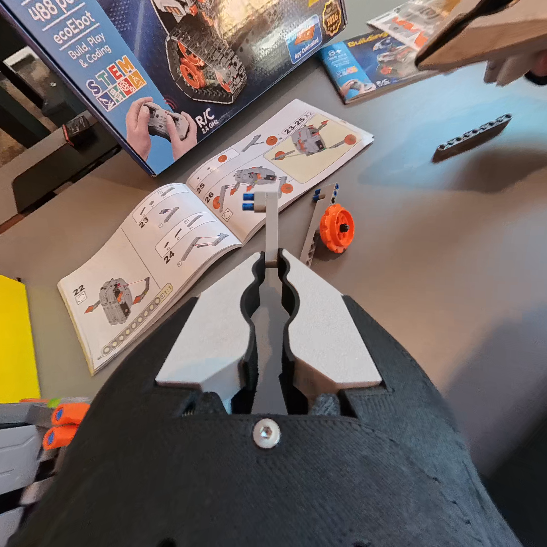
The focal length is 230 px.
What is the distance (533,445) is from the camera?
12.3 centimetres

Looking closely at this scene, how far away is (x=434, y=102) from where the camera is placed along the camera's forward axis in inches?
9.84

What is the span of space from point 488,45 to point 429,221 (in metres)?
0.11

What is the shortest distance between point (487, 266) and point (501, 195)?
0.07m

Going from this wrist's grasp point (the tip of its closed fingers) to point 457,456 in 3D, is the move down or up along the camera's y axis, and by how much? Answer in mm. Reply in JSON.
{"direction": "down", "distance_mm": 54}

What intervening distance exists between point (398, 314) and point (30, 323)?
37.0 centimetres

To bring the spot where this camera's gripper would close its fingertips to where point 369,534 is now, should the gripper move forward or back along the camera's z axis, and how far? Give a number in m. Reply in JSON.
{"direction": "back", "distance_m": 0.115}

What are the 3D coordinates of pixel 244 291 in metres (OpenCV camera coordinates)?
(-0.012, 0.008, 0.098)

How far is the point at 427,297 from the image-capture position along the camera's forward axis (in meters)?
0.18

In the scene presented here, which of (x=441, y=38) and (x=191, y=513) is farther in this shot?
(x=441, y=38)

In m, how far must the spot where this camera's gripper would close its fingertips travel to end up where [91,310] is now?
0.21

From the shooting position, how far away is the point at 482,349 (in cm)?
15.5

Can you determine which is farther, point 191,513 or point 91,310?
point 91,310

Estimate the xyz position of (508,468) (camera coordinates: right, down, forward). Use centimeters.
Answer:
(12.5, 10.4, 12.2)

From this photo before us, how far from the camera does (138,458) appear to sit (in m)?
0.05

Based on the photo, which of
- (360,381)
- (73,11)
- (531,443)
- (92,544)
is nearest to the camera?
(92,544)

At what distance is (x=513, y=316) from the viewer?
0.16m

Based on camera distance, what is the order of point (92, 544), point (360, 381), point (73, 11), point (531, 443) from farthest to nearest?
point (73, 11) → point (531, 443) → point (360, 381) → point (92, 544)

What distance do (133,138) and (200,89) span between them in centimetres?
9.1

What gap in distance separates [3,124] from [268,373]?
1740 millimetres

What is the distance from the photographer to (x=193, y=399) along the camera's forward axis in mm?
61

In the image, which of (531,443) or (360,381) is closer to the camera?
(360,381)

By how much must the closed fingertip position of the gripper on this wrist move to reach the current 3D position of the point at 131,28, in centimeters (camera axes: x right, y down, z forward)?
(-12.9, -20.8, 5.6)

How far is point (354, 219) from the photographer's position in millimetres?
216

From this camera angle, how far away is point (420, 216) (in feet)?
0.67

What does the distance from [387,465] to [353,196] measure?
220mm

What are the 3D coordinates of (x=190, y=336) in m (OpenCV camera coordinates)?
(-0.028, 0.021, 0.078)
